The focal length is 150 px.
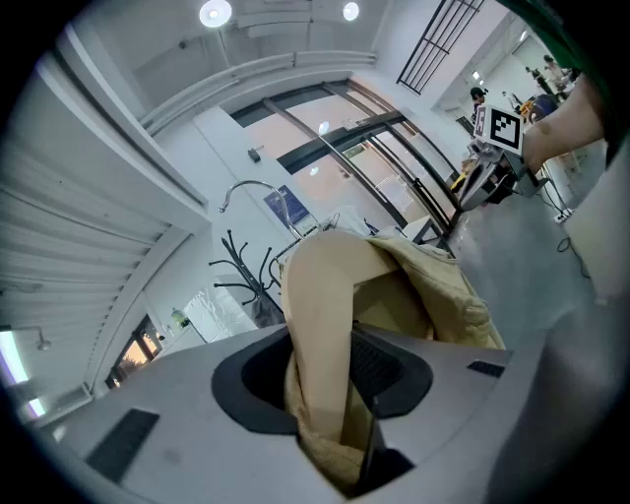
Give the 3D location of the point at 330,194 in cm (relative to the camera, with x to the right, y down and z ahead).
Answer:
(18.0, -80.7, 203.1)

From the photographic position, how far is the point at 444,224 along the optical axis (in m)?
2.20

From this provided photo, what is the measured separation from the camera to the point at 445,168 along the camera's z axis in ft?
8.46

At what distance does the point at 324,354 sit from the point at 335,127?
10.235ft

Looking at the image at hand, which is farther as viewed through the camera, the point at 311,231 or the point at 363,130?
the point at 363,130

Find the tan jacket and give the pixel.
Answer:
[448,295]

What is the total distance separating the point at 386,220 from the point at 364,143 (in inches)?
61.25

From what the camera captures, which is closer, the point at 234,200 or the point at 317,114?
the point at 234,200

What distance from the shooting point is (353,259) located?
0.383 ft

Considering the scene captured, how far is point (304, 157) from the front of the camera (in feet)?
6.59

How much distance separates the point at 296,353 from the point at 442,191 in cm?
372.3

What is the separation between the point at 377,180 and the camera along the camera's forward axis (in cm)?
217.5

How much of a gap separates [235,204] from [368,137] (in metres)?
2.58

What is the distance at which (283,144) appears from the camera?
2034mm

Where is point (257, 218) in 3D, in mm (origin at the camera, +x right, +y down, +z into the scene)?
(-638, -351, 1494)

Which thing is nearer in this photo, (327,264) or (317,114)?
(327,264)

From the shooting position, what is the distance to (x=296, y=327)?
8.5 cm

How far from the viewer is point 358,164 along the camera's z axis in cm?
218.7
